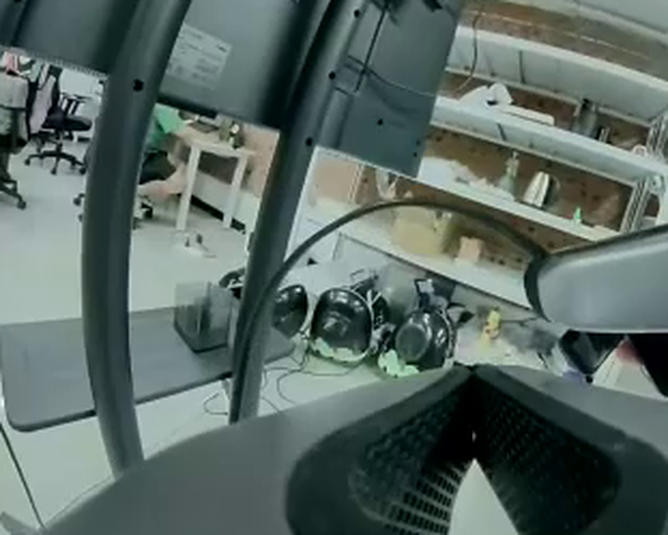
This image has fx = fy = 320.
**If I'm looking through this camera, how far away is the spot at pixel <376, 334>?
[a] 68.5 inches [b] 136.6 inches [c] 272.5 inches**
a

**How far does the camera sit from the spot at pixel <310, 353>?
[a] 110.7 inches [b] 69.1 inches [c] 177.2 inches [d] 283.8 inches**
b

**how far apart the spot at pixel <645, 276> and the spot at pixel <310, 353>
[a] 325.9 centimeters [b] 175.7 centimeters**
b

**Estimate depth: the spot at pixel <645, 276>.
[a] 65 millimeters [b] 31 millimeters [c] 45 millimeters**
a

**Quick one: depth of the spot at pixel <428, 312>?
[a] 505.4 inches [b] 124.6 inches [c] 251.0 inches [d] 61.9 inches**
d

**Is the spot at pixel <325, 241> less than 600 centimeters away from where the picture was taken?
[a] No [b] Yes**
b

